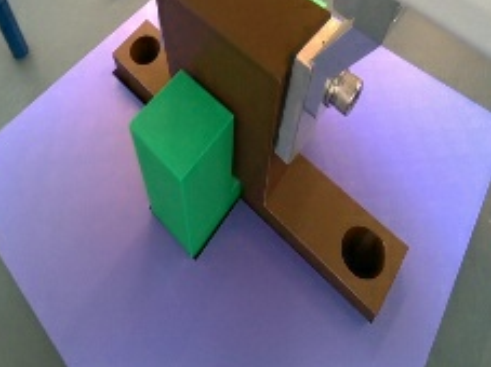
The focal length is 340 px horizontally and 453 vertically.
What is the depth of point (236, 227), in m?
0.172
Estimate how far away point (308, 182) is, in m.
0.178
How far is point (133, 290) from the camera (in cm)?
15.9
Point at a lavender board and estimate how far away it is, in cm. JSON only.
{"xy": [247, 329], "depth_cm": 15.0}
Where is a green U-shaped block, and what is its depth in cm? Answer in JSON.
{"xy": [184, 139], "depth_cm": 12.9}
